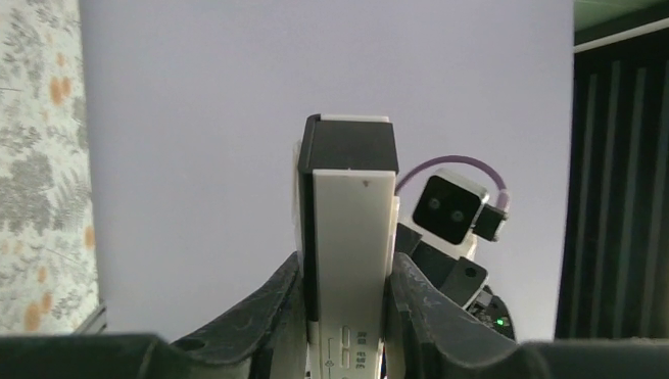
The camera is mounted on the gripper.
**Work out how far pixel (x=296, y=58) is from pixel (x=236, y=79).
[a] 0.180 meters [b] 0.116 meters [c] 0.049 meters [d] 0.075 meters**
b

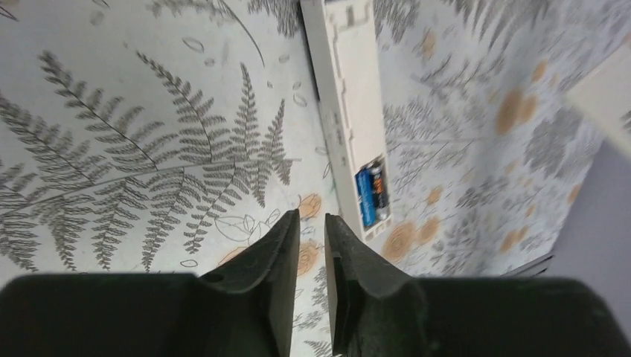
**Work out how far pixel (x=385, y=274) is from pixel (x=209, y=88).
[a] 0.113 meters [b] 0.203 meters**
a

